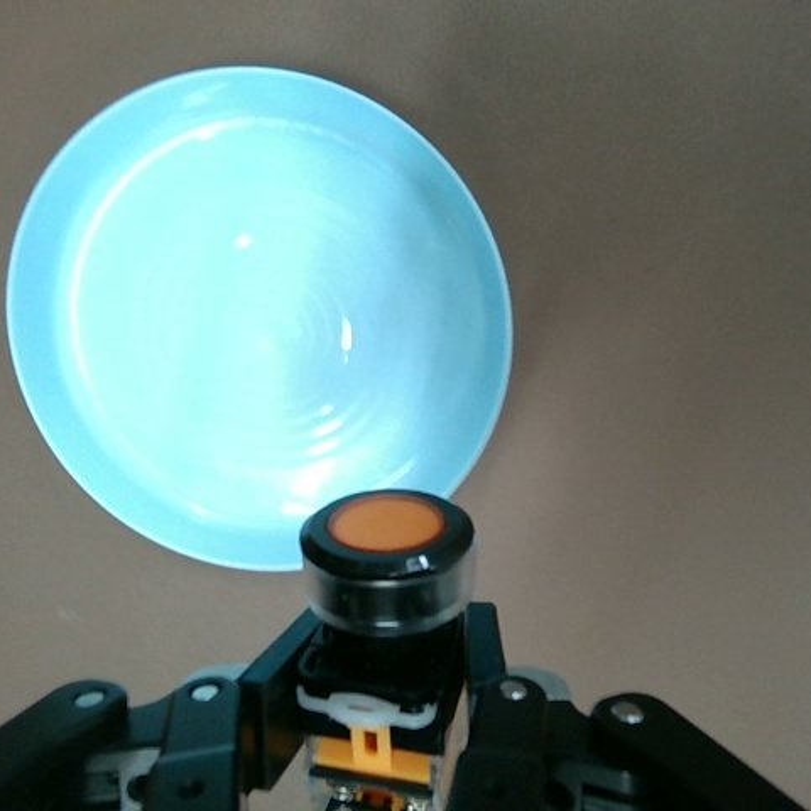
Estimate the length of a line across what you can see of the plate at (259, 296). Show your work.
Actual size: about 18.4 cm
Opposite edges: (35, 416), (477, 205)
Size in the image = sqrt((477 - 35)^2 + (416 - 205)^2) = 490 px
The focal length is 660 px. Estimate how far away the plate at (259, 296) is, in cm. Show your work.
Distance = focal length * actual size / size in the image = 660 * 18.4 / 490 = 24.8 cm
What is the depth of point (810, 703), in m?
0.30
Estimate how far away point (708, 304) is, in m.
0.26
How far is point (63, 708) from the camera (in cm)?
10.7
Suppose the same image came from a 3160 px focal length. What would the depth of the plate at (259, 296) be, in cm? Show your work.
Distance = focal length * actual size / size in the image = 3160 * 18.4 / 490 = 118.7 cm
